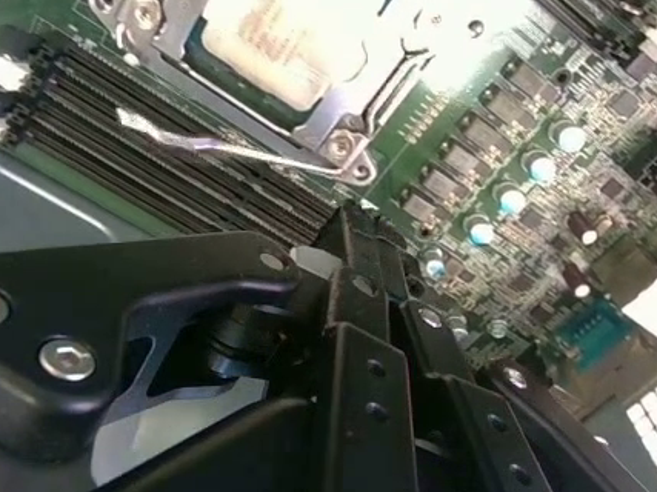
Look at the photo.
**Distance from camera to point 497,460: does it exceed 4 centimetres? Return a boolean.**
true

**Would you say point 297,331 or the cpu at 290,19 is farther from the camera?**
the cpu at 290,19

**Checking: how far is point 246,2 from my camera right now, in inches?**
6.8 inches

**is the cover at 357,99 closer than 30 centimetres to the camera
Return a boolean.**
true

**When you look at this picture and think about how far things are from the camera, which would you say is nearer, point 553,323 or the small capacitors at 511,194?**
the small capacitors at 511,194

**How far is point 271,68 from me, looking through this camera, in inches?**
7.2 inches

